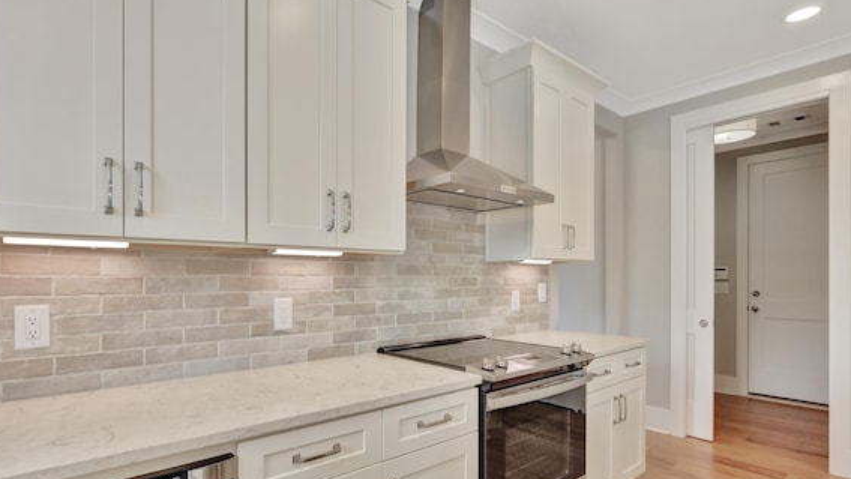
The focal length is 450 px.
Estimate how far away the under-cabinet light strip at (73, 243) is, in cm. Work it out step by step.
Opposite edges: (2, 239), (129, 245)
Physical span ≈ 35.2 cm
Span in pixels = √((129 - 2)² + (245 - 239)²) = 127 px
Distance = focal length · physical span / span in pixels = 450 · 35.2 / 127 = 124.7 cm
